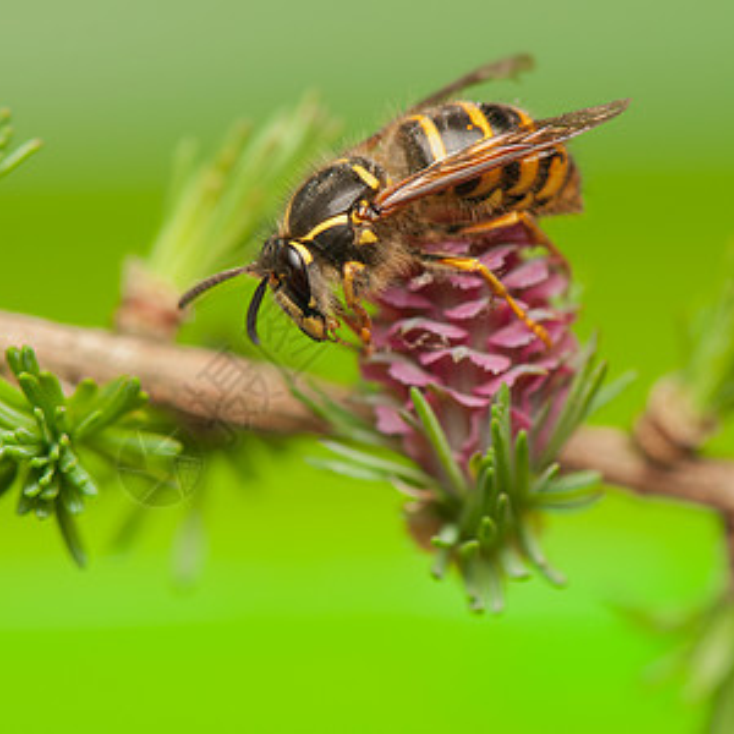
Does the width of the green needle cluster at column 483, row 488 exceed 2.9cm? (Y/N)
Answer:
N.
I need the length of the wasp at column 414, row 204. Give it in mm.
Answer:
around 22mm
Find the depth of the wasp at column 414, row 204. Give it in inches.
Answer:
About 2.9in.
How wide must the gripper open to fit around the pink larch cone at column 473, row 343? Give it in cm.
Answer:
About 1.1cm.
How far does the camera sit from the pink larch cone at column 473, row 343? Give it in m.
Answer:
Roughly 0.071m from the viewpoint.
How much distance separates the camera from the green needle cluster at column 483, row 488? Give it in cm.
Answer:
6.8cm or so.
